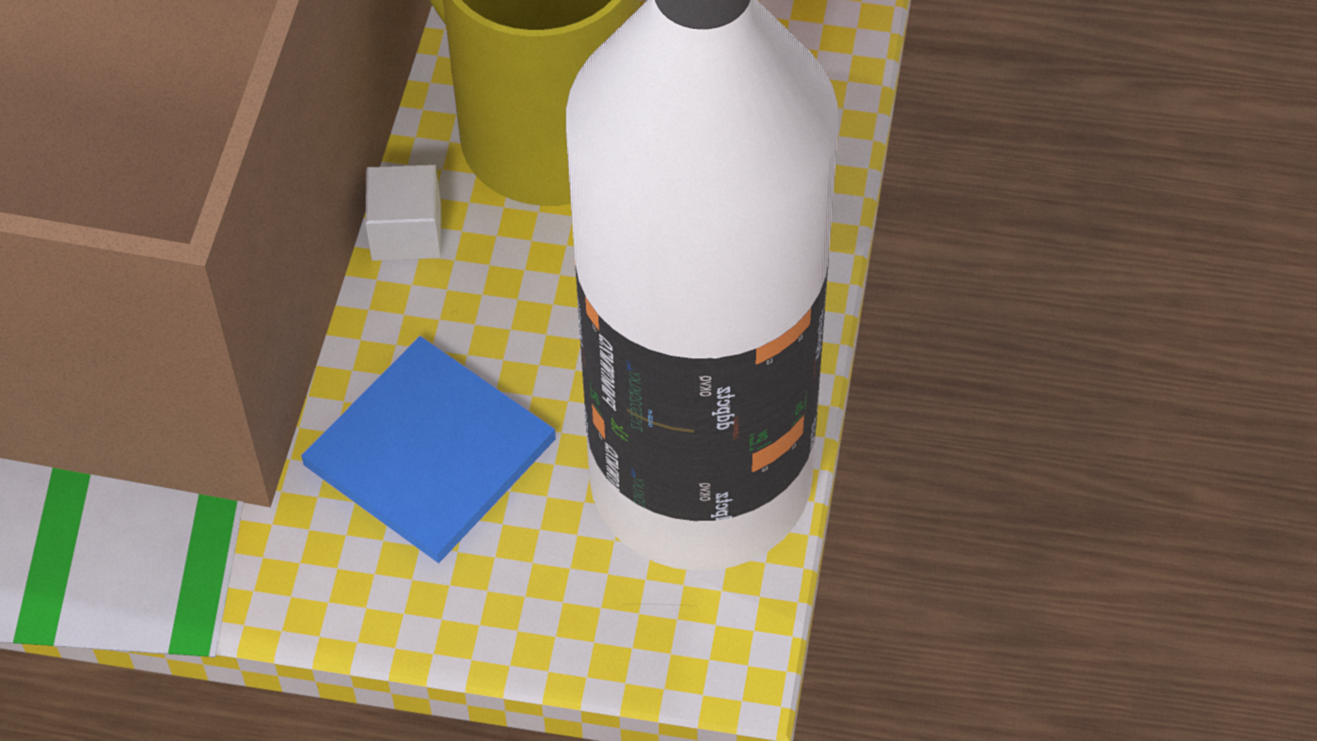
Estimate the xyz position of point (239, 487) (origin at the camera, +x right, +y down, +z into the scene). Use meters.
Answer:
(-0.163, 0.046, 1.067)

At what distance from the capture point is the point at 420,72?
3.900ft

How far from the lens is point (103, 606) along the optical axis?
1.05 metres

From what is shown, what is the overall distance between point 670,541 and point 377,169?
208 mm

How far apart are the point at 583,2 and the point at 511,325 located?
0.467ft

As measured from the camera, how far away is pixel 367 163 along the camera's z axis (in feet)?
3.74

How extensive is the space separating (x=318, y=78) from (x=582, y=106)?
0.20 metres

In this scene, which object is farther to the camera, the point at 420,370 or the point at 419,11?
the point at 419,11

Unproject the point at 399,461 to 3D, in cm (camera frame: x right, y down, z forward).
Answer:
(-10.2, 3.6, 107.8)

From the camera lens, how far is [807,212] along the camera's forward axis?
88.3cm

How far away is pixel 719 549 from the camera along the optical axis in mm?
1046

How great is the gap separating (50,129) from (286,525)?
0.22m

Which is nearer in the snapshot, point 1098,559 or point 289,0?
point 289,0

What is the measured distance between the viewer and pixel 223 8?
47.44 inches

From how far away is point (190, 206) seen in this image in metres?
1.15

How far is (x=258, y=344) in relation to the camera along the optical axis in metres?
1.02
